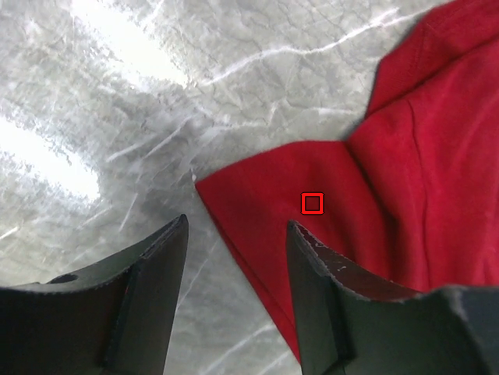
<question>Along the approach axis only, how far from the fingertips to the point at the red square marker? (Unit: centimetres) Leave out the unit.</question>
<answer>1.9</answer>
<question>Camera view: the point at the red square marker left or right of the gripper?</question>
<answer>right</answer>
